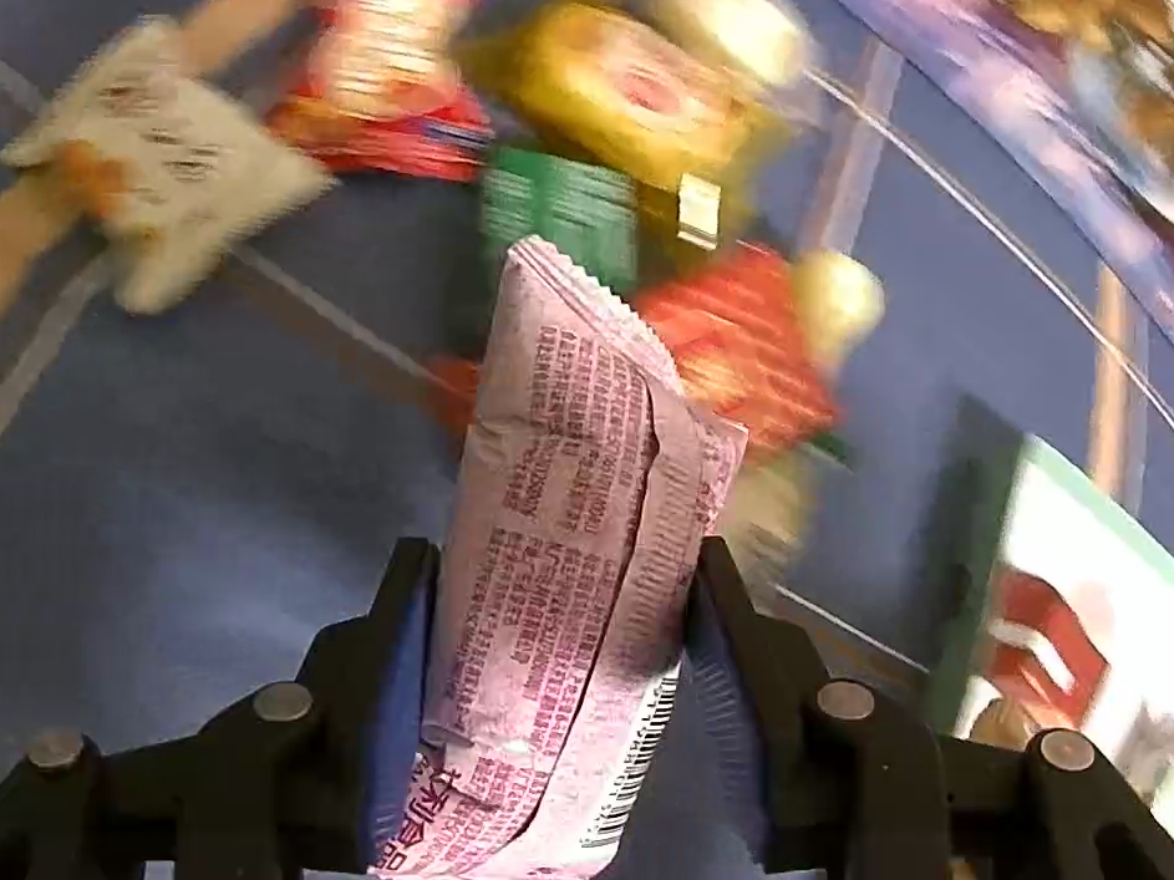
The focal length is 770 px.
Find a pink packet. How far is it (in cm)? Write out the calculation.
Pixel: (594, 477)
Edge pixels: (443, 558), (681, 610)
Size in pixels = √((681 - 443)² + (610 - 558)²) = 244 px
Actual size ≈ 3.5 cm
Depth = focal length × actual size / size in pixels = 770 × 3.5 / 244 = 11.0 cm
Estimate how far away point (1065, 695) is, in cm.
22.7
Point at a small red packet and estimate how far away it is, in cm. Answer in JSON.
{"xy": [380, 95], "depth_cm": 20.3}
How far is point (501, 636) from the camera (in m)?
0.103
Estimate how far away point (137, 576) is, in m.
0.166
